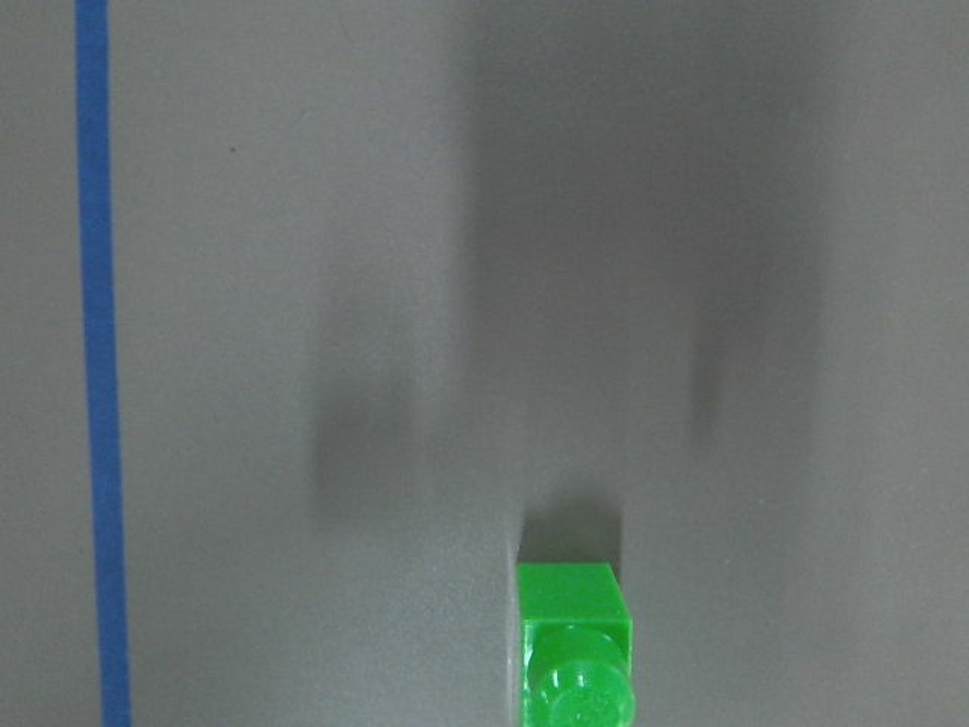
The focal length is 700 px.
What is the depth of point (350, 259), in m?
0.22
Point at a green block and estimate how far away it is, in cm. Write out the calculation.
Pixel: (577, 624)
Opposite edges: (521, 646), (631, 643)
Span in pixels = sqrt((631 - 521)^2 + (646 - 643)^2) = 110 px
True span ≈ 3.1 cm
Distance from the camera = focal length * true span / span in pixels = 700 * 3.1 / 110 = 19.7 cm
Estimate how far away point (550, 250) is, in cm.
21.9
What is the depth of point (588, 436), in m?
0.23
